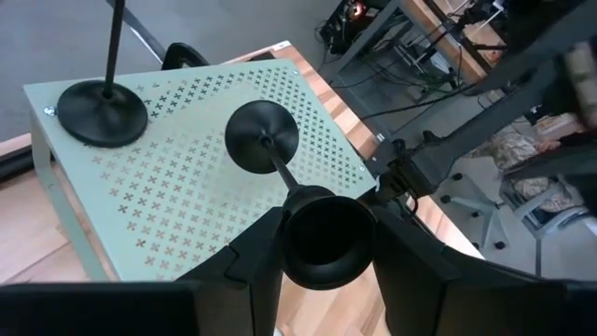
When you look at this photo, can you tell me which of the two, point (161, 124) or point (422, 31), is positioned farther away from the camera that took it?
point (422, 31)
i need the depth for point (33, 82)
120.1 cm
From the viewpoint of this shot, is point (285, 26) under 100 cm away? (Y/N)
N
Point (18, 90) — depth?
116.2 cm
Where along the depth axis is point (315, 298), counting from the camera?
48.5 cm
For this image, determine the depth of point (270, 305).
7.8 cm
